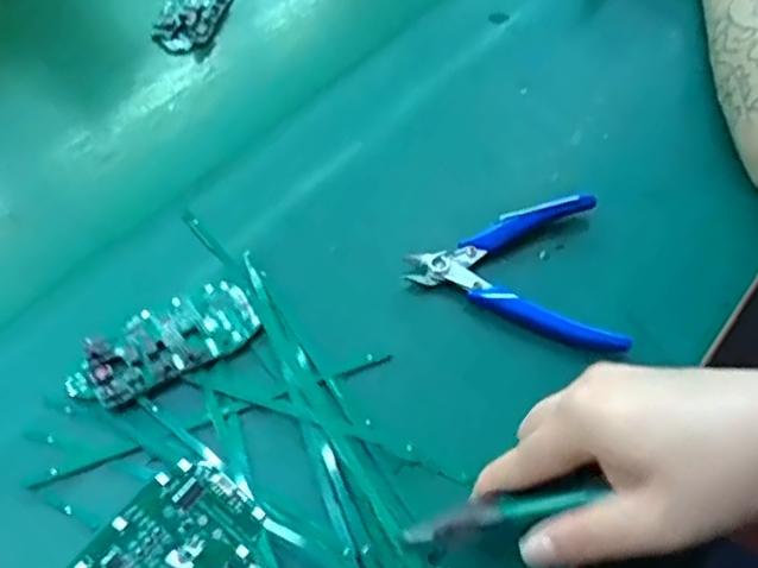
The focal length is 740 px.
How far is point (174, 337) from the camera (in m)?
0.375
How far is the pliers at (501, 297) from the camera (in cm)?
42.1
